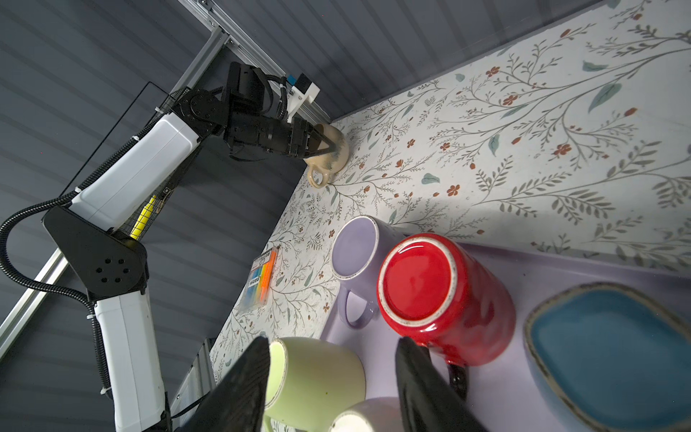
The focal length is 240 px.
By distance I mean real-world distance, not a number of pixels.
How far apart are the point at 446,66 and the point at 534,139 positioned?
29.2cm

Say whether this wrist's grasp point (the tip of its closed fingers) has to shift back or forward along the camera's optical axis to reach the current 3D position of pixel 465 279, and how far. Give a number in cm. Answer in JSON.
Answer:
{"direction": "forward", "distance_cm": 7.3}

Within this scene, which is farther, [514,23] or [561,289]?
[514,23]

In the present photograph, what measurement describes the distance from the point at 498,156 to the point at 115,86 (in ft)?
2.56

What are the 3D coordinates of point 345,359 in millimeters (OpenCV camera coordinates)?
(15, 161, 281)

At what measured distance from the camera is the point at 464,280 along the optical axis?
0.549 ft

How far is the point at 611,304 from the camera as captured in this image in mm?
100

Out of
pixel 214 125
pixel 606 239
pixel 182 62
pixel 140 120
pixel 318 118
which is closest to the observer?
pixel 606 239

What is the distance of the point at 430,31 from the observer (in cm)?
43.9

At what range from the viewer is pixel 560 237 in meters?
0.21

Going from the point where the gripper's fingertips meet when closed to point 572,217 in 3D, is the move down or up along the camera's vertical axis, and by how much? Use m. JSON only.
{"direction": "up", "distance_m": 0.045}

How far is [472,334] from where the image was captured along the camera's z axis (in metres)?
0.17

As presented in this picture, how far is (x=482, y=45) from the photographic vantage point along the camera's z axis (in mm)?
419

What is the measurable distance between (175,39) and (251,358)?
79.4cm

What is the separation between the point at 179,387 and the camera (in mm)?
667

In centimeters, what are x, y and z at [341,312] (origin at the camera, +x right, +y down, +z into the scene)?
(0.9, 10.8, 27.6)

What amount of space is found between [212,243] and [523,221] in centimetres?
70.1

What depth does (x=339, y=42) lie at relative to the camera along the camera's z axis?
55.4 cm

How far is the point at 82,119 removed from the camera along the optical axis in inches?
21.04

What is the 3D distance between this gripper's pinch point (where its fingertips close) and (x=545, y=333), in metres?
0.10

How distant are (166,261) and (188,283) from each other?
0.08 m

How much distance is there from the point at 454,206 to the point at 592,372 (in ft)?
0.72

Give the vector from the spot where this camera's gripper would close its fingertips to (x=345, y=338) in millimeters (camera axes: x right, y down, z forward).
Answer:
(18, 110, 231)

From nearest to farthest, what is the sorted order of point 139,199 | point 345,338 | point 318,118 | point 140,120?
point 345,338 < point 139,199 < point 140,120 < point 318,118

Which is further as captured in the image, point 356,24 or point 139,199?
point 356,24

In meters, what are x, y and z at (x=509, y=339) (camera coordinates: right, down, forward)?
(0.144, 0.098, 0.197)

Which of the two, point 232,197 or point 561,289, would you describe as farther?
point 232,197
